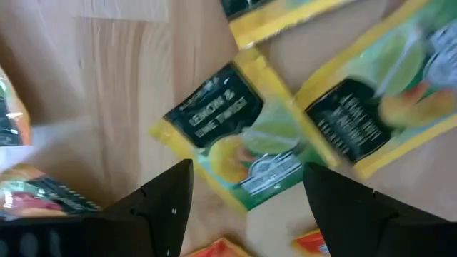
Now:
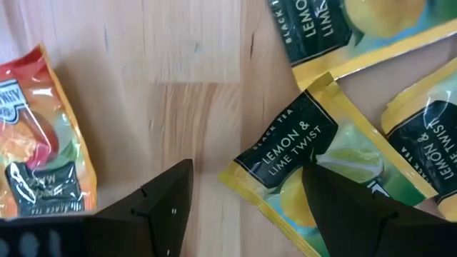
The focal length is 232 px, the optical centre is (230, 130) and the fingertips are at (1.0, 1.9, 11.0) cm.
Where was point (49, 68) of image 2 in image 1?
out of view
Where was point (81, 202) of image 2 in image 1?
[15, 137]
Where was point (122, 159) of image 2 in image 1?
[55, 98]
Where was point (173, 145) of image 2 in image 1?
[106, 84]
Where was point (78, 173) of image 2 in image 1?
[9, 111]
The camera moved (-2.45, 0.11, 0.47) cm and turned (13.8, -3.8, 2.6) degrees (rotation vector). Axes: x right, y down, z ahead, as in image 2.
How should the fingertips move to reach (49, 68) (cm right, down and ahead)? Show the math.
Match in image 1: out of view, so can't triangulate
Depth ≈ 9.5 cm
Right of the camera = (x − centre x) × depth / focal length = (49 − 230) × 9.5 / 232 = -7.4 cm
Down from the camera = (y − centre y) × depth / focal length = (68 − 130) × 9.5 / 232 = -2.5 cm
Offset = (right, down, depth) − fingertips = (-7.4, -2.5, 9.5) − (1.0, 1.9, 11.0) = (-8.4, -4.4, -1.5) cm
Would the fingertips close on that exact spot? no
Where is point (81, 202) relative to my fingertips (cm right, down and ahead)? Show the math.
Match in image 1: (15, 137)
Lens distortion: small
With the camera's turn undone = (15, 137) rotated by (-13.8, 3.8, -2.6) degrees = (36, 202)
Parallax in x = 36 − 81 = -45 px
Pixels from centre = 36 − 230 = -194 px
Depth = (focal length × move right − pixels from centre × move ahead) / parallax = (232 × (-2.45) − (-194) × 0.47) / (-45) = (-568.4 − (-91.18)) / (-45) = -477.22 / (-45) = 10.6 cm
Right of the camera = (x − centre x) × depth / focal length = (81 − 230) × 10.6 / 232 = -6.8 cm
Down from the camera = (y − centre y) × depth / focal length = (202 − 130) × 10.6 / 232 = 3.3 cm
Offset = (right, down, depth) − fingertips = (-6.8, 3.3, 10.6) − (1.0, 1.9, 11.0) = (-7.8, 1.4, -0.4) cm
Would the fingertips close on that exact spot? no
